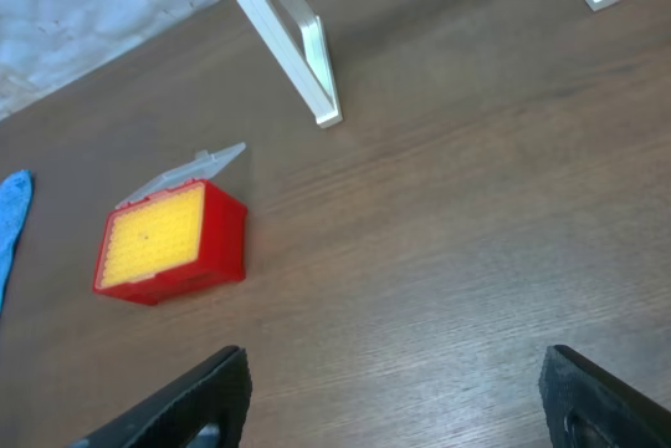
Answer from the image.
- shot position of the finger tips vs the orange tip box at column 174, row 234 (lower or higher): lower
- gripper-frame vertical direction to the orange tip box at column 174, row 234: down
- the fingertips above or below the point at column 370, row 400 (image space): above
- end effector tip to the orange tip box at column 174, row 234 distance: 0.329 m
